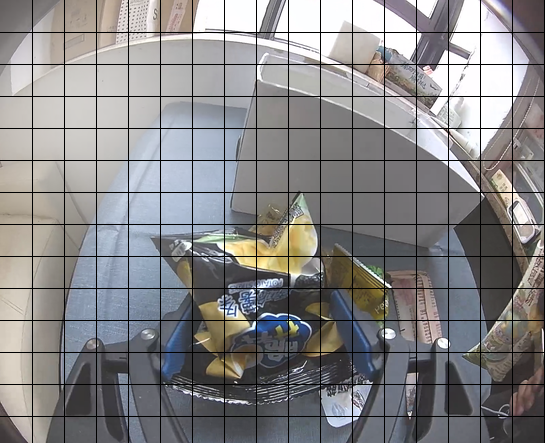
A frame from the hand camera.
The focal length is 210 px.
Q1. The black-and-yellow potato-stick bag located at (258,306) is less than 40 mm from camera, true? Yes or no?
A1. No.

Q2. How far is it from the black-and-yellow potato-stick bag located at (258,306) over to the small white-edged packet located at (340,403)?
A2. 107 mm.

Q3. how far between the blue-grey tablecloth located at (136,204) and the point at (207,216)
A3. 73 mm.

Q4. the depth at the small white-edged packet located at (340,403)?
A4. 106 mm.

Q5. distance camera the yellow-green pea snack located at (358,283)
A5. 124 mm.

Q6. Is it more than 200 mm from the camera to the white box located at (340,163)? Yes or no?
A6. No.

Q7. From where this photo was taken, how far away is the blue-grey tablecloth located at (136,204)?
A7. 167 mm.

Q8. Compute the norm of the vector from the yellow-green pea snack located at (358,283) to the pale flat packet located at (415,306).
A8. 97 mm.

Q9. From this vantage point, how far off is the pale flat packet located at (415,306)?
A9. 156 mm.

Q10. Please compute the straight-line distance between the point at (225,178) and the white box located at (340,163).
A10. 123 mm.

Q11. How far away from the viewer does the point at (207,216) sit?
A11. 180 mm.

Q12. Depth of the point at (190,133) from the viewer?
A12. 250 mm.

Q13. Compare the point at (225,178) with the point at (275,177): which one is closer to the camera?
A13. The point at (275,177).

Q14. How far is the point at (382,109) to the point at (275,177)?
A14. 267 mm.

